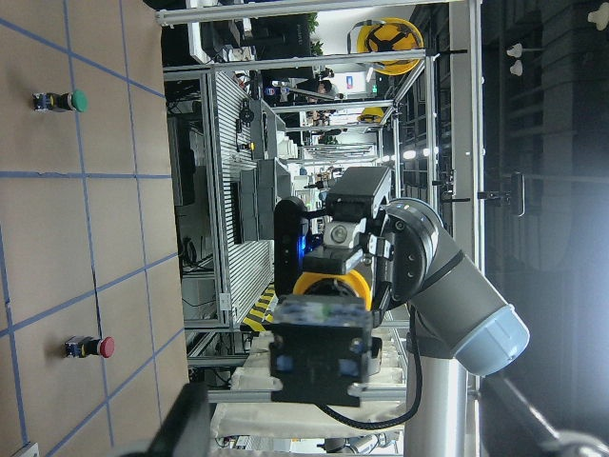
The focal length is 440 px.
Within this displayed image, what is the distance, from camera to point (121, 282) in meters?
1.032

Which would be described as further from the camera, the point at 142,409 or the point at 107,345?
the point at 142,409

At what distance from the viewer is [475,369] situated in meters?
0.449

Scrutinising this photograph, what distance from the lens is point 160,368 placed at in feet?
4.046

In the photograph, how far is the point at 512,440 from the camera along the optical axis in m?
0.121

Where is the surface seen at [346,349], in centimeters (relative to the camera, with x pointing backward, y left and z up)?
(-24.5, -2.2, -6.6)

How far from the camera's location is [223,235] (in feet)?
6.588

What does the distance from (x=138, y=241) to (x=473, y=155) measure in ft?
3.401

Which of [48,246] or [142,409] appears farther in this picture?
[142,409]

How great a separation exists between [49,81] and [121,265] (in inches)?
16.71

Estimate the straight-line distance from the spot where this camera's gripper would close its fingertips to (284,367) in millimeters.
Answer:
99

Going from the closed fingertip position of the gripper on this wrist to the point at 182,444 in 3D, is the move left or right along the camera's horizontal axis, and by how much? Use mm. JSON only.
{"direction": "left", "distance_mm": 45}

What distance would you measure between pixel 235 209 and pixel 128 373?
48.10 inches

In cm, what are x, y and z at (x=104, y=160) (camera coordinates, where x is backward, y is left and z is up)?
(-97.9, 45.0, 15.5)

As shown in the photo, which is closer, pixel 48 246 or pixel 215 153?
pixel 48 246

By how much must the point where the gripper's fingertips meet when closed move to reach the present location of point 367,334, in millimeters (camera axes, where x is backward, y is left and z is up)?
(-82, -21, 0)

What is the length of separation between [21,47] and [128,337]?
0.653 meters

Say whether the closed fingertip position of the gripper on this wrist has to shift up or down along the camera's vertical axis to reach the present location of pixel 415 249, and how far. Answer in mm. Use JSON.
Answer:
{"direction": "up", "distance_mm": 43}

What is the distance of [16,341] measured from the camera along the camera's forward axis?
696 millimetres

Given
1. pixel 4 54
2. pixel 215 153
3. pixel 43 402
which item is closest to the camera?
pixel 4 54

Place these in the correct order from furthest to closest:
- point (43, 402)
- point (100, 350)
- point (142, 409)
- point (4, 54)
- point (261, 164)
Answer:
point (261, 164) → point (142, 409) → point (100, 350) → point (43, 402) → point (4, 54)

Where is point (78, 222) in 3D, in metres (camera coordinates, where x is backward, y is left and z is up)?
(-0.874, 0.453, 0.016)

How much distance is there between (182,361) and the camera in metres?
1.400

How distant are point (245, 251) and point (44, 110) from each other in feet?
5.429

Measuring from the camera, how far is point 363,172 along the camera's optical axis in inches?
11.81

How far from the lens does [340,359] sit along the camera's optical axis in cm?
24.7

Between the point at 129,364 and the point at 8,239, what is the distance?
0.484m
